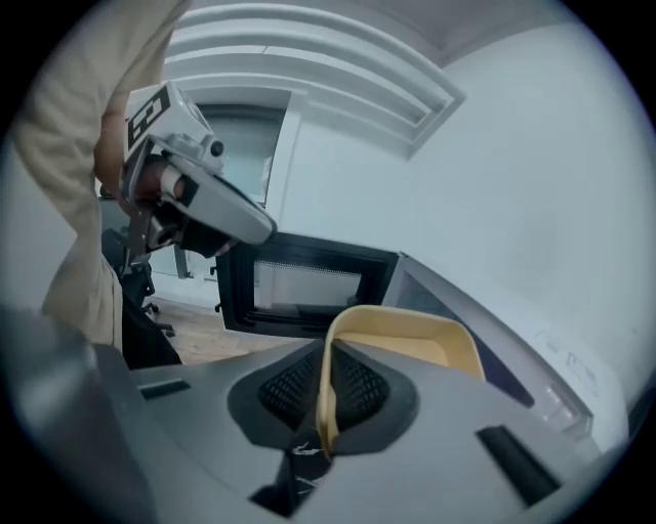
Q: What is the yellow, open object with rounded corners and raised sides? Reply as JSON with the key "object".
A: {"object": "container"}
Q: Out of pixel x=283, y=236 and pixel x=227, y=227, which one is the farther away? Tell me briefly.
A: Looks like pixel x=283, y=236.
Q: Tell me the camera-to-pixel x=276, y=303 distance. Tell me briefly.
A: Roughly 31.5cm from the viewpoint.
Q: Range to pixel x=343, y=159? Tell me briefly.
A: Somewhere near 100.5cm.
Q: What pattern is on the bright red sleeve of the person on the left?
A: The sleeve is beige, not red, and looks plain.
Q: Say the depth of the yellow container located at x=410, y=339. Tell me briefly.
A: Approximately 14.1cm.
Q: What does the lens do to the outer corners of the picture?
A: It leaves them black, like a fisheye.
